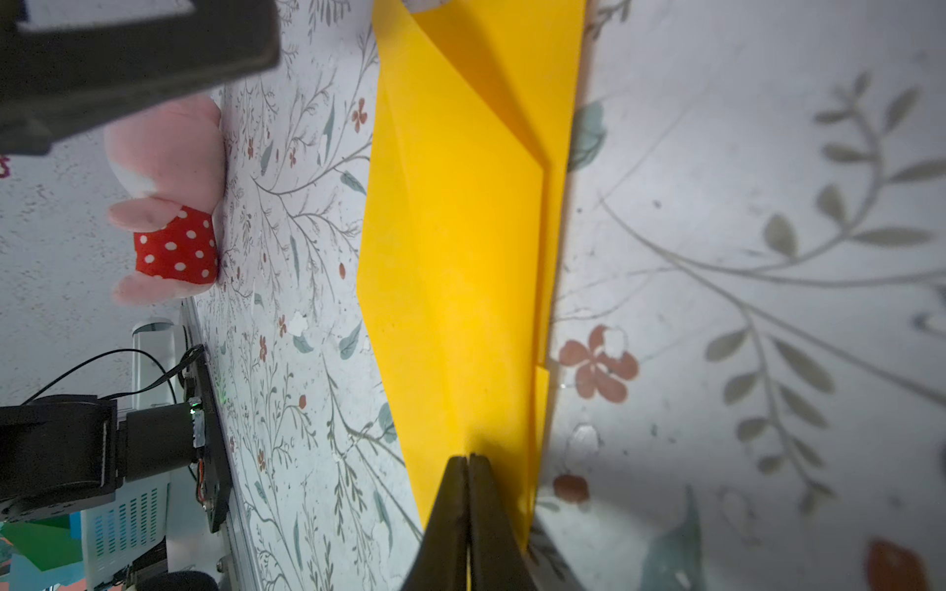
Which is farther from the tips of the gripper's fingers, the paper at <474, 107> or the pink-and-white plush toy at <162, 144>? The pink-and-white plush toy.
To put the red dotted dress at <175, 251> where the paper at <474, 107> is, should it go right or left in the photo? Right.
Toward the pink-and-white plush toy at <162, 144>, does the red dotted dress at <175, 251> need to move up or down in the image? Up.
In comparison to the red dotted dress at <175, 251>, how is the paper at <474, 107> placed relative to the camera: farther or closer? Closer.
